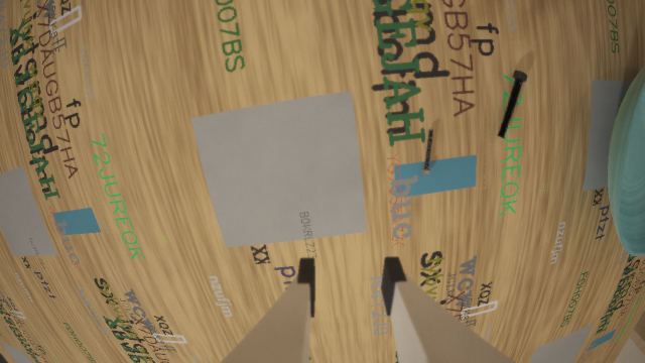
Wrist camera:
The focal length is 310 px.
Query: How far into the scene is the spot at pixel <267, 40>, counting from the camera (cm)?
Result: Roughly 15.8 cm from the viewpoint.
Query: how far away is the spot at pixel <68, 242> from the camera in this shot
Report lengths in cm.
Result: The spot at pixel <68, 242> sits about 20.6 cm away.
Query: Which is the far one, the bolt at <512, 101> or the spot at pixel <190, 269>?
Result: The spot at pixel <190, 269> is deeper.
